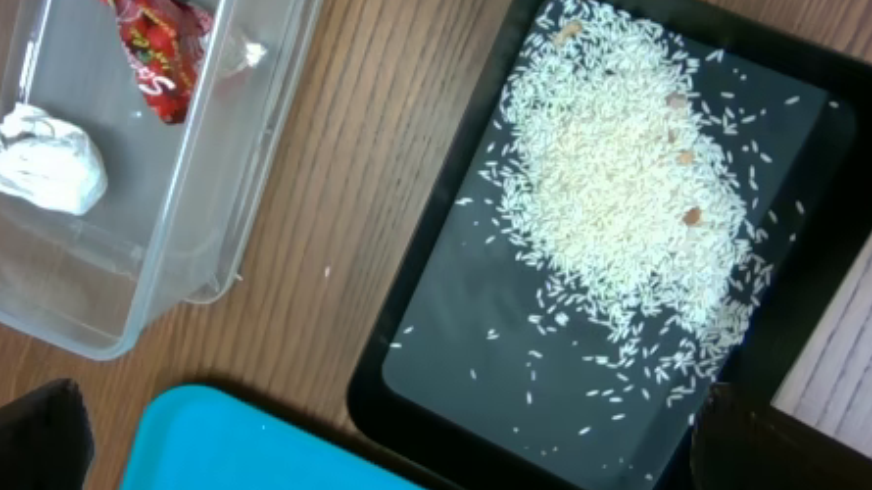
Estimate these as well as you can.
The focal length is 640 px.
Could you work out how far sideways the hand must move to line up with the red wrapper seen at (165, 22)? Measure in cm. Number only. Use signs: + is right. -12.4
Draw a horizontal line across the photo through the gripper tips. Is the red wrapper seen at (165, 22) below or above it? above
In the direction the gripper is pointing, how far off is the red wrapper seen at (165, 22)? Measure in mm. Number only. 279
